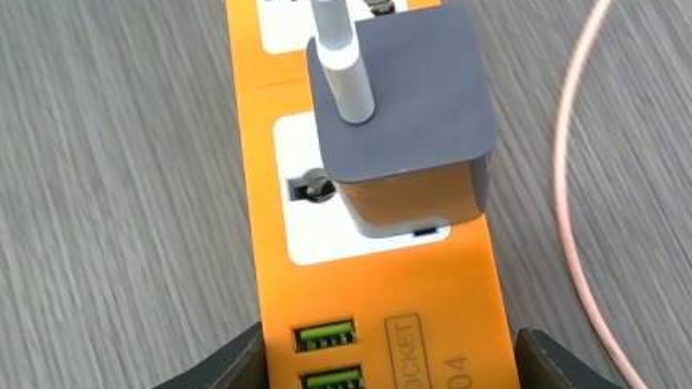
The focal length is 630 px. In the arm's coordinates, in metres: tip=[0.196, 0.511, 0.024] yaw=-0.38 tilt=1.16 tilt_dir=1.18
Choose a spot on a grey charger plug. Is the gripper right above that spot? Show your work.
Grey charger plug: pixel (407, 170)
Where the gripper would land: (400, 345)
Gap right in the image ≈ 0.001 m
Gap up in the image ≈ 0.017 m
Image right, in the arm's axes = (cos(yaw), sin(yaw)) = (cos(-0.38), sin(-0.38)) = (0.929, -0.371)
Image up, in the arm's axes = (-sin(yaw), cos(yaw)) = (0.371, 0.929)
Move = gap right · image right + gap up · image up = 0.001 · (0.929, -0.371) + 0.017 · (0.371, 0.929) = (0.007, 0.015) m
Target = tip + move = (0.196, 0.511) + (0.007, 0.015) = (0.203, 0.526) m
Distance to move = √(0.007² + 0.015²) = 0.017 m
Lined up (within 0.02 m)? 0.017 < 0.02, so yes
